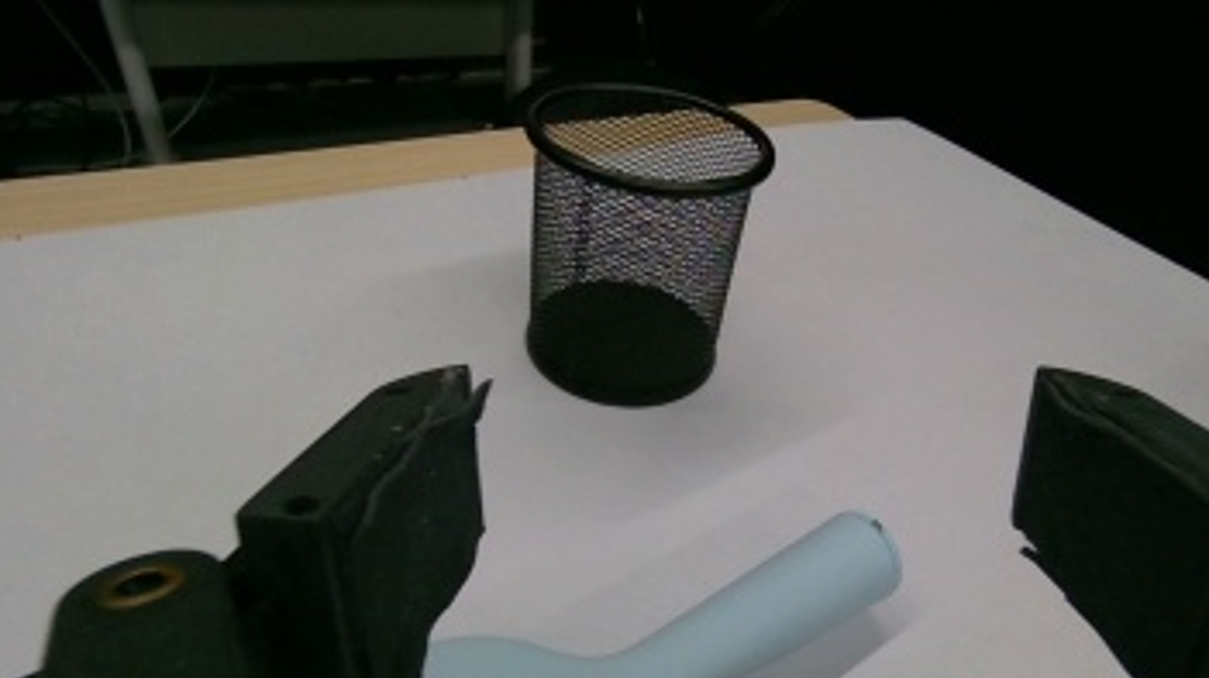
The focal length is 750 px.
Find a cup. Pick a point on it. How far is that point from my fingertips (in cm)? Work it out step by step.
Where the fingertips would meet: pixel (769, 426), depth ~ 11.2 cm
Cup: pixel (656, 160), depth ~ 31.3 cm
Forward = object depth - fingertip depth = 31.3 - 11.2 = 20.1 cm
Right of the fingertips ~ -2.9 cm
Down from the fingertips ~ -10.8 cm
Distance = sqrt(forward**2 + right**2 + down**2) = sqrt(20.1**2 + (-2.9)**2 + (-10.8)**2) = 23.0 cm
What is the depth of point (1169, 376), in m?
0.400
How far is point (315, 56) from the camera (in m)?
1.504
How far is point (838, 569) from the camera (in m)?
0.225
